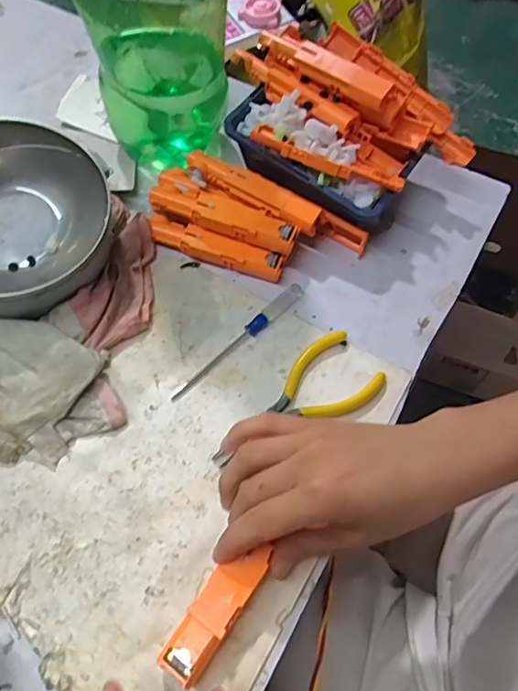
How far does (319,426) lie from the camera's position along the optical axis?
0.299 meters

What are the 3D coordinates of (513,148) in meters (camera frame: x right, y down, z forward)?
(0.632, -0.489, 1.337)

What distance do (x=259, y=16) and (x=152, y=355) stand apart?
0.482 metres

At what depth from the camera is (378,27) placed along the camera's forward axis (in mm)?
521

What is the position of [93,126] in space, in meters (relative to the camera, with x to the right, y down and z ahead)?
(-0.152, -0.201, 0.478)

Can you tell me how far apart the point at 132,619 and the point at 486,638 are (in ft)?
0.801

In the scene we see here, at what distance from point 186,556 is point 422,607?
0.225m

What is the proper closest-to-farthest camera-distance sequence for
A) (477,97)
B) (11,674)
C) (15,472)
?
(11,674) → (15,472) → (477,97)

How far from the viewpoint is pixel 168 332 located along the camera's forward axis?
391mm

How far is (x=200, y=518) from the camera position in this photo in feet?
1.083

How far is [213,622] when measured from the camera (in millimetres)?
283

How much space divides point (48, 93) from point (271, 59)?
221 mm

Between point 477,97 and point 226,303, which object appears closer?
point 226,303

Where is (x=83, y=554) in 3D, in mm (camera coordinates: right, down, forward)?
(-106, 126, 318)

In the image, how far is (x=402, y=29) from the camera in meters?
0.550

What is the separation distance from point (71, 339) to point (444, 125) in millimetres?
322

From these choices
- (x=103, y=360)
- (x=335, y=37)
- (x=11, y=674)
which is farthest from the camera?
(x=335, y=37)

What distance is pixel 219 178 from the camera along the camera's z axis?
0.419 metres

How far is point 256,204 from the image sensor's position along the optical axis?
1.356 ft

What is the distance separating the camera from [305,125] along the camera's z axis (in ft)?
1.305

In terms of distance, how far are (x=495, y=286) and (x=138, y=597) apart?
1083 millimetres

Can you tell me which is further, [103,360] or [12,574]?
[103,360]

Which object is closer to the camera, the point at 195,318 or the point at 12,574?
the point at 12,574
